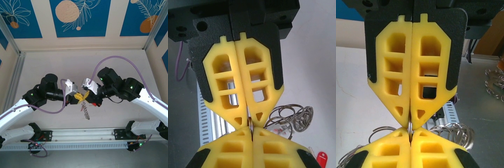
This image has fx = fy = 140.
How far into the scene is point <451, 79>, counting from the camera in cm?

Approximately 7.1 cm

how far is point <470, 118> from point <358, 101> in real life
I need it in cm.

Approximately 38.4 cm

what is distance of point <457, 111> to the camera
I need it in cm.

Approximately 49.5 cm

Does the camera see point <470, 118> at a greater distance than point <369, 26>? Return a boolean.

True

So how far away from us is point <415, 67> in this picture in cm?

Approximately 7.2 cm

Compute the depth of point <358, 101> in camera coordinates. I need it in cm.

Approximately 44.5 cm

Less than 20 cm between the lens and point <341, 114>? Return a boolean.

False

